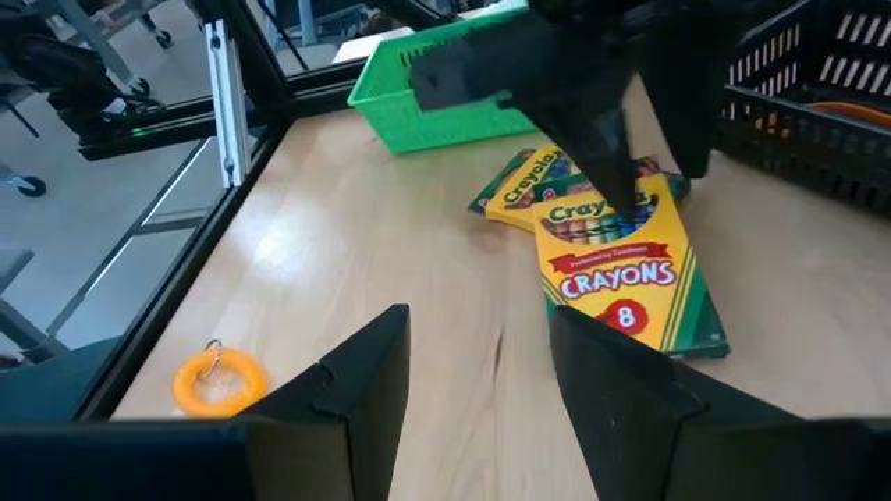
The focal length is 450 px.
If the yellow crayon box at [617, 263] were slid sideways to the nearer side edge of the photo, which edge would it reach, right or left? right
From the camera's own point of view, is the black basket at [812, 57] toward its left or right? right
